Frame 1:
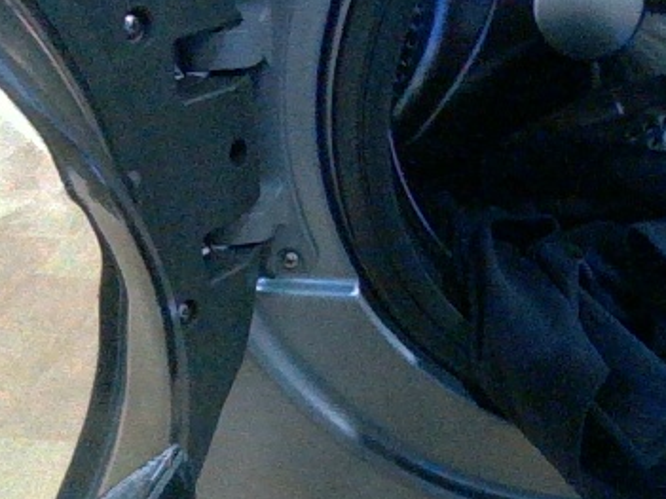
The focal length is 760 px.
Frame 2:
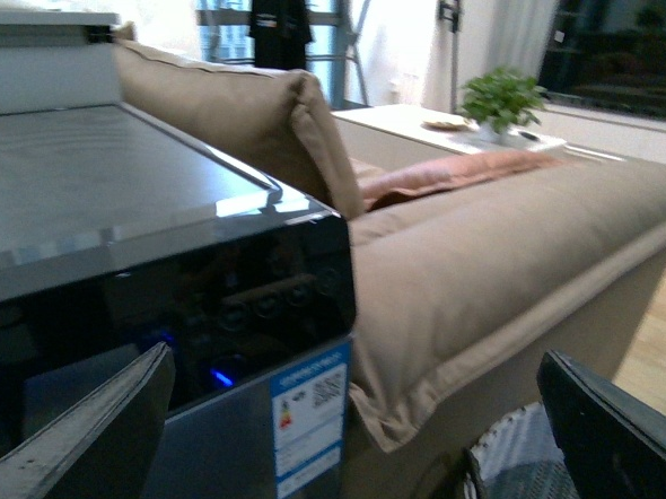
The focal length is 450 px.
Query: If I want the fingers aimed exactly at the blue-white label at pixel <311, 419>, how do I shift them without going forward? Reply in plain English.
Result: The offset is 0.8 cm left and 20.4 cm down.
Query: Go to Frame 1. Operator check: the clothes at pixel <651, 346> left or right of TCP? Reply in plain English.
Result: Right.
